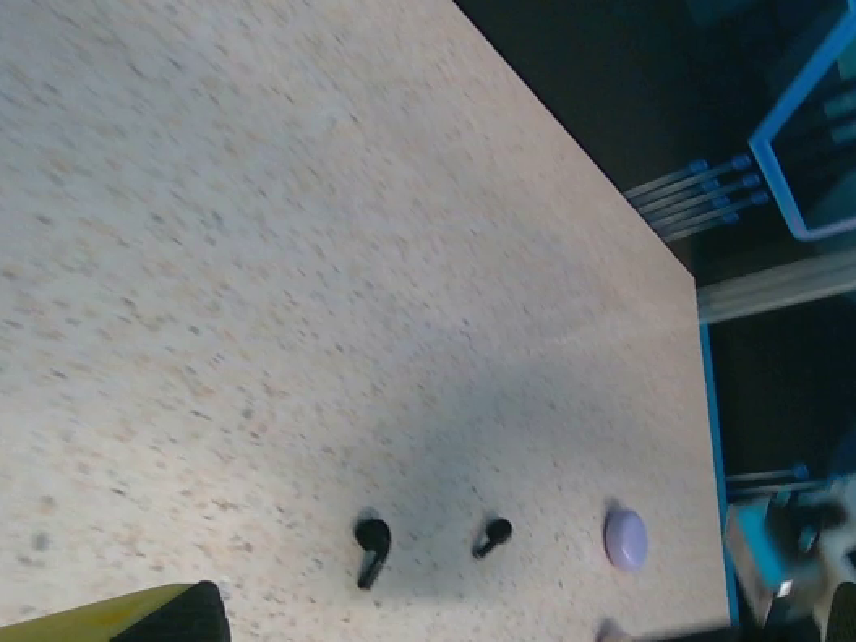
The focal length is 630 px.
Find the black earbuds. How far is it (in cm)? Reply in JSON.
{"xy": [372, 552], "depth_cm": 30.2}
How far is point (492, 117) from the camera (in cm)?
48.4
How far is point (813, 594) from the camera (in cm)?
23.0
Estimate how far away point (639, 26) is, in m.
0.498
